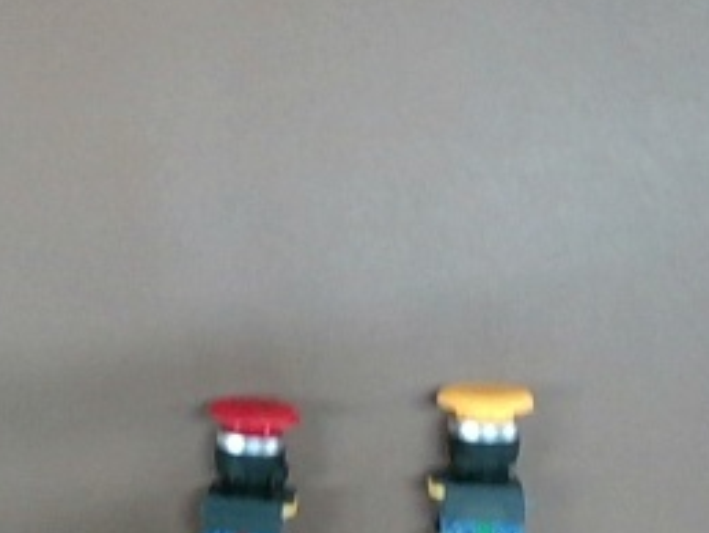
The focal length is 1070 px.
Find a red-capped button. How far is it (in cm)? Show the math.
Position in the image: (256, 416)
Edges: (212, 416), (298, 416)
Apparent size = 298 - 212 = 86 px
Actual size ≈ 3.5 cm
Depth = focal length * actual size / apparent size = 1070 * 3.5 / 86 = 43.5 cm
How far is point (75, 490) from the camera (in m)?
0.468
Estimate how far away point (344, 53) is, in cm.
45.4
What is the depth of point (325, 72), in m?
0.455
